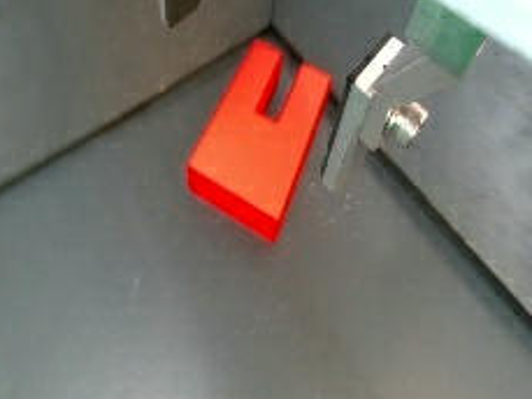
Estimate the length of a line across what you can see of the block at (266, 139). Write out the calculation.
True size ≈ 6.3 cm
Edges: (215, 112), (305, 161)
Size in the image = √((305 - 215)² + (161 - 112)²) = 102 px
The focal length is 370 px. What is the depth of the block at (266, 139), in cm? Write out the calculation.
Distance from the camera = focal length · true size / size in the image = 370 · 6.3 / 102 = 22.9 cm
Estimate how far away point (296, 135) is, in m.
0.239
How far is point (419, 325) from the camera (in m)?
0.209
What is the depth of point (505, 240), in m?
0.212
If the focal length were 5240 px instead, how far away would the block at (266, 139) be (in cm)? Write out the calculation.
Distance from the camera = focal length · true size / size in the image = 5240 · 6.3 / 102 = 323.6 cm
